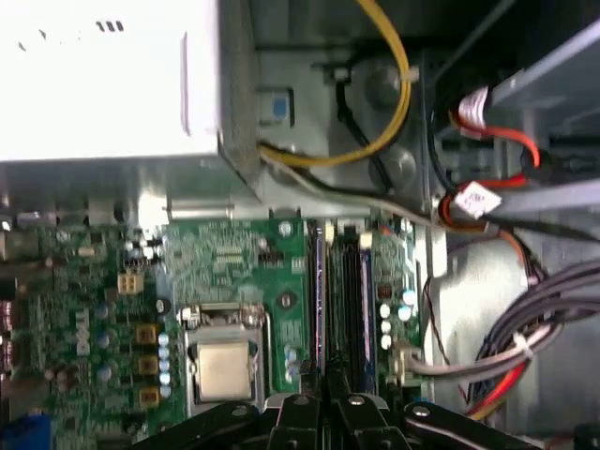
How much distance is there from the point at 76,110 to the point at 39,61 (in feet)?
0.044

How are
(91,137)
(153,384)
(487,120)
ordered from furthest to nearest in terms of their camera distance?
1. (153,384)
2. (487,120)
3. (91,137)

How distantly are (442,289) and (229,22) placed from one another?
20.4 centimetres

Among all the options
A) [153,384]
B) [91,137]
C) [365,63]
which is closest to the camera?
[91,137]

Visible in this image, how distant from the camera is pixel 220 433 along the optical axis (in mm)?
93

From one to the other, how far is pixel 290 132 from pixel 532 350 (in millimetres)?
177

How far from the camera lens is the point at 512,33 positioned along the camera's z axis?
15.5 cm

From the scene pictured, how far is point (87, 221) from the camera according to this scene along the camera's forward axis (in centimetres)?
22.7

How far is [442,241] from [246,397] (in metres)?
0.152

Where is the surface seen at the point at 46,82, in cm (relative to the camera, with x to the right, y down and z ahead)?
(-5.6, -3.3, 8.1)

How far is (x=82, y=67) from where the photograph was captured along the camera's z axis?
81 mm

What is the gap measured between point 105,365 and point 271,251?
4.68 inches

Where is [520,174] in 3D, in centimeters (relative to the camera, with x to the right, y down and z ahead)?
(9.8, -2.4, 16.2)

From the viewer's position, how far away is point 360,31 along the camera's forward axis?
0.217 meters

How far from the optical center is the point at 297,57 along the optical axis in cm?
23.7

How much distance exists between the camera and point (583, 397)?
0.815 ft

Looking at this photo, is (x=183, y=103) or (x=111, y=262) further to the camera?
(x=111, y=262)

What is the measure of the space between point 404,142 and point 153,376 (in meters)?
0.211

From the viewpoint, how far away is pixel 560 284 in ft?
0.557

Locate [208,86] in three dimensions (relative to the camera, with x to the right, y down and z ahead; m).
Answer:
(-0.020, -0.032, 0.082)

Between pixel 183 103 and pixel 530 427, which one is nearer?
pixel 183 103

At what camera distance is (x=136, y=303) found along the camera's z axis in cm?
22.0

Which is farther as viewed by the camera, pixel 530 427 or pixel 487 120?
pixel 530 427
